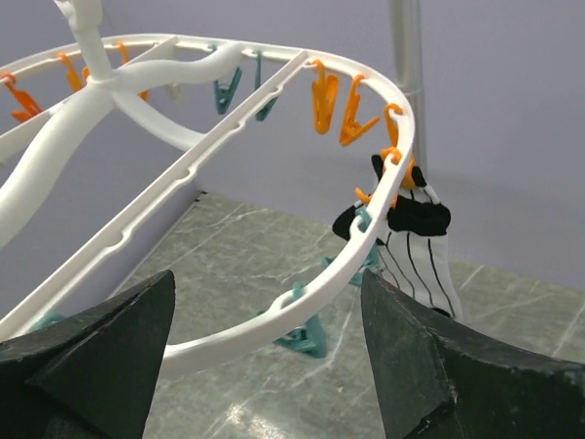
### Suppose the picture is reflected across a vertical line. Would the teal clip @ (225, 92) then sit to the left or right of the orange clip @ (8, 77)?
left

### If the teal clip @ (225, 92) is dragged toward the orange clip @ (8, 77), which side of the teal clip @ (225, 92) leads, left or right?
left

